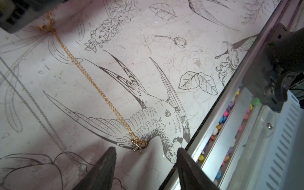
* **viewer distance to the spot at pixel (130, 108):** 5.1 inches
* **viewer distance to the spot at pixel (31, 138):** 4.0 inches
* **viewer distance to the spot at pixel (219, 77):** 6.9 inches
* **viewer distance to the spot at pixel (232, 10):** 9.0 inches
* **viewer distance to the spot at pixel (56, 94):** 4.6 inches
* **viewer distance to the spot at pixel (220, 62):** 7.2 inches
